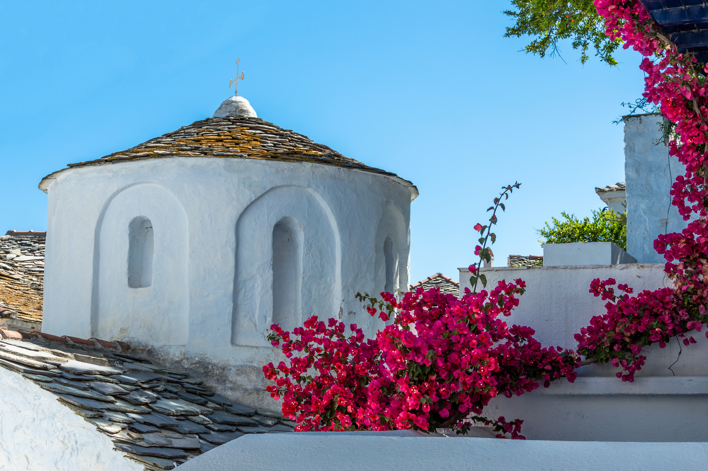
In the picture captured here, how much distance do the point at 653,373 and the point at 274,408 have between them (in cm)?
659

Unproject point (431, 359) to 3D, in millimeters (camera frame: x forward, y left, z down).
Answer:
(4164, -469, 751)

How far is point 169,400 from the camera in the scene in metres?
8.69

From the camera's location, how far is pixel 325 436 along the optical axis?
9.48ft

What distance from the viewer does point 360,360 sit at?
488 centimetres

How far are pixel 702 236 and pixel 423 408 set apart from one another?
207 cm

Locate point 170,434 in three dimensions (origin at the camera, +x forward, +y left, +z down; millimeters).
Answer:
(7637, 2046, 2214)

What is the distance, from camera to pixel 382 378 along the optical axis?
449cm

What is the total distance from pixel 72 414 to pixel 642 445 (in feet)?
19.1

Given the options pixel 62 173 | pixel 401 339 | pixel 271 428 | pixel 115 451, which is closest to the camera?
pixel 401 339

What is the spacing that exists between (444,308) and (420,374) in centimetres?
51

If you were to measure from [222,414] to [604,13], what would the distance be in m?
6.84

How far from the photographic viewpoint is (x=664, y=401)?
453cm

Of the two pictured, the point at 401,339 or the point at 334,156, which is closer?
the point at 401,339

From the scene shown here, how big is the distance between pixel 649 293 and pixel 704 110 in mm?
1227

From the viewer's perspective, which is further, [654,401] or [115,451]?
[115,451]

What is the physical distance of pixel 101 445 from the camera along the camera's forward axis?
6.59 m

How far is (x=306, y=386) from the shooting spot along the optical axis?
496 centimetres

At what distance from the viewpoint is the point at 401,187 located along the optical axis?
12078 millimetres

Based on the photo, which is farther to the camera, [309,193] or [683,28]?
[309,193]

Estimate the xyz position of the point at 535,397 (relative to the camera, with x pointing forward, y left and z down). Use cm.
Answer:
(474, -125, 112)

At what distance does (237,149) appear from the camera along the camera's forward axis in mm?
10625

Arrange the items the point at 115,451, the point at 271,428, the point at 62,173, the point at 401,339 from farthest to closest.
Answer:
the point at 62,173 > the point at 271,428 > the point at 115,451 > the point at 401,339
